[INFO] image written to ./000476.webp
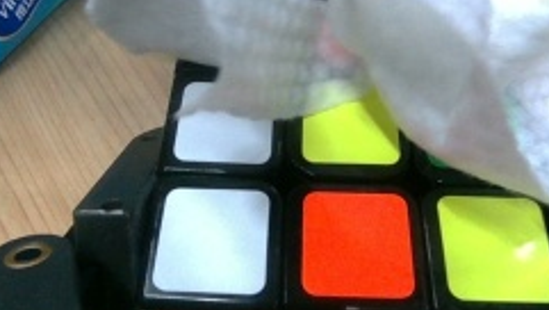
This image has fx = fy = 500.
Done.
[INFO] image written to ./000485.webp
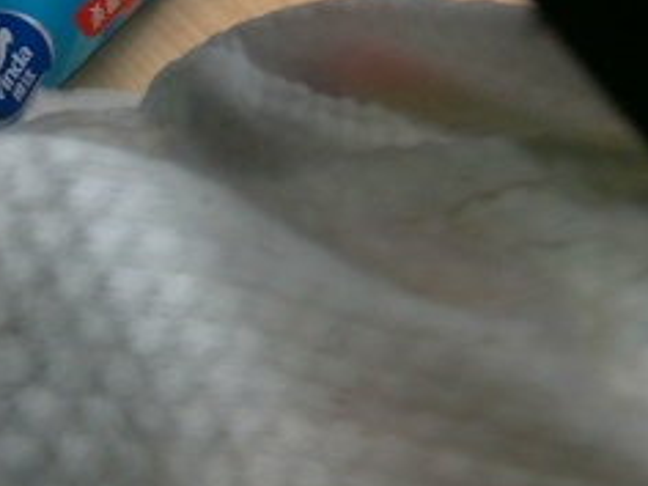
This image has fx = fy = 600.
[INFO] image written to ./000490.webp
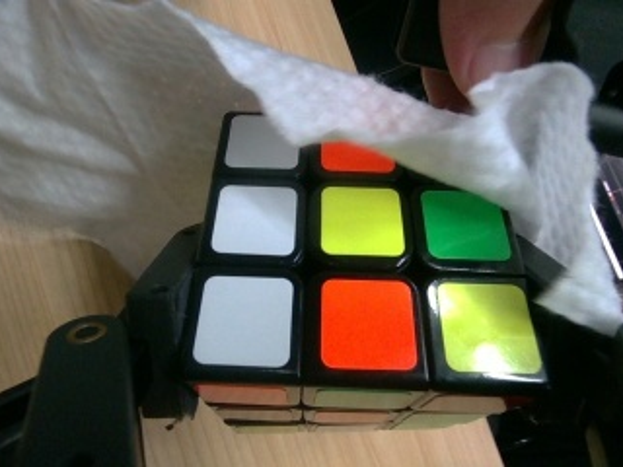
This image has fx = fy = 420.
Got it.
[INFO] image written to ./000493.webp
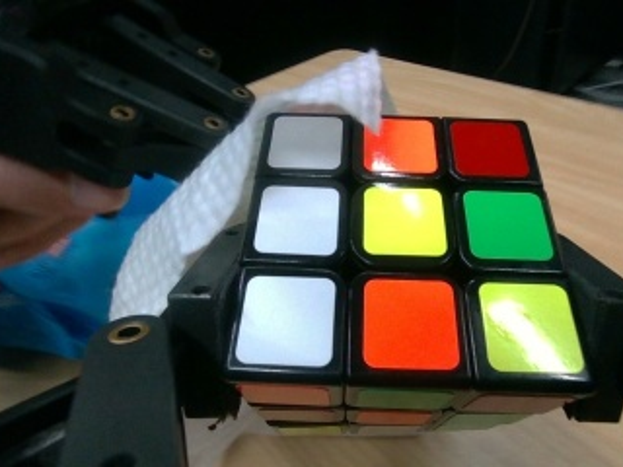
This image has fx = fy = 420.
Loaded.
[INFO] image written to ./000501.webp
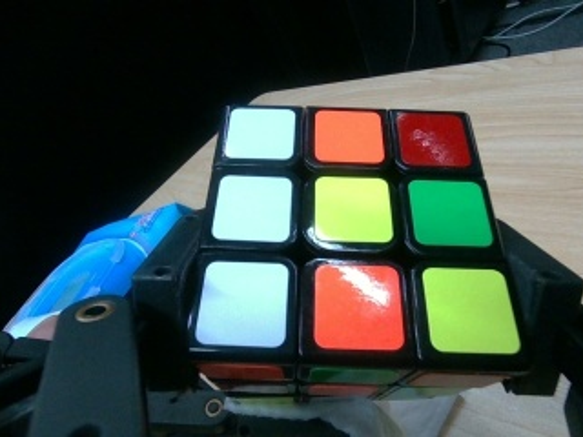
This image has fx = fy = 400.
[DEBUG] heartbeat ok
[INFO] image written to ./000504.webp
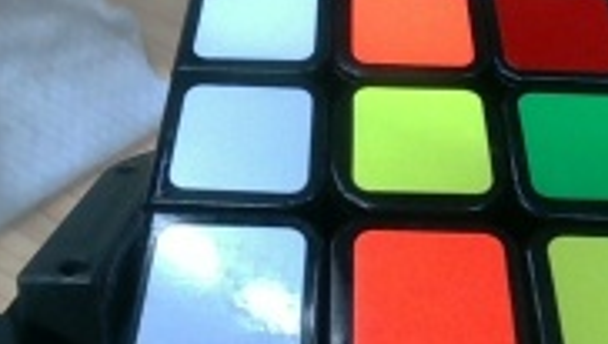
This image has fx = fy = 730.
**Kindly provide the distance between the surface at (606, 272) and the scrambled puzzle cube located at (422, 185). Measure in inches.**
0.7

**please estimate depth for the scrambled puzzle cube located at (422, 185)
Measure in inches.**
2.7

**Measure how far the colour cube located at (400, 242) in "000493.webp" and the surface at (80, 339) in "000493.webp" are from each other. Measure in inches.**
8.3

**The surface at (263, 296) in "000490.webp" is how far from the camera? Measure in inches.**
3.0

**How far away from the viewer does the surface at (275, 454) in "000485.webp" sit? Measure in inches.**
2.3

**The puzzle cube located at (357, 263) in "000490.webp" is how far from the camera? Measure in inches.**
3.1

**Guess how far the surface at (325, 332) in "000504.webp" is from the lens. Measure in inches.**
2.4

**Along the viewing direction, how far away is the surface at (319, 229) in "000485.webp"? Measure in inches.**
2.5

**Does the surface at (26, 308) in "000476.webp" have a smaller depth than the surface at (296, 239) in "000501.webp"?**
yes

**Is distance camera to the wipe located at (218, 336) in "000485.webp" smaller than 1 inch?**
no

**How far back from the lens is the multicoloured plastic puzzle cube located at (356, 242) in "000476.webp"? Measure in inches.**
2.8

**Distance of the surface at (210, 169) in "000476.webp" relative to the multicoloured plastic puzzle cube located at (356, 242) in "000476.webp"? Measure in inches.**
1.0

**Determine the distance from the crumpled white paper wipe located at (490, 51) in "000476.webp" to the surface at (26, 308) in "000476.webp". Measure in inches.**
2.6

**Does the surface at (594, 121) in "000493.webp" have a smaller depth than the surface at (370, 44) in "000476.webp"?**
no

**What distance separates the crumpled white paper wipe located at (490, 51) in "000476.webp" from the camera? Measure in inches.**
2.5

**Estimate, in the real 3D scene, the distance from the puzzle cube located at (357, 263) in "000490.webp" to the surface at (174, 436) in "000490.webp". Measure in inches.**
4.5

